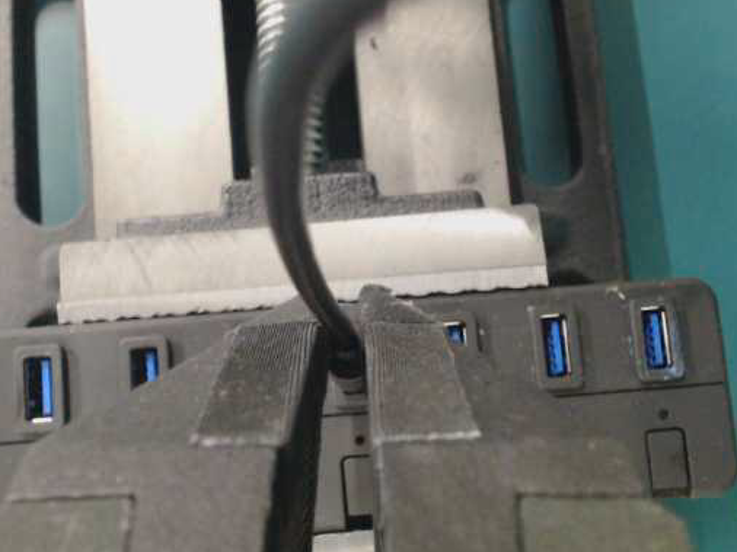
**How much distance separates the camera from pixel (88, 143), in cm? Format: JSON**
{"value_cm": 22.5}

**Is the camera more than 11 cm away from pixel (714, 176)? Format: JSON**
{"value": true}

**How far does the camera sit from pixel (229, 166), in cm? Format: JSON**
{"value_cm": 22.3}

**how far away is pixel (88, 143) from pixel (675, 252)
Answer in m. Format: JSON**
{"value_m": 0.153}

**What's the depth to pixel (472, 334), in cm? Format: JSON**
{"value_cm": 19.1}

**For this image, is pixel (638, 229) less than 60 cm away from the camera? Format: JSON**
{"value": true}

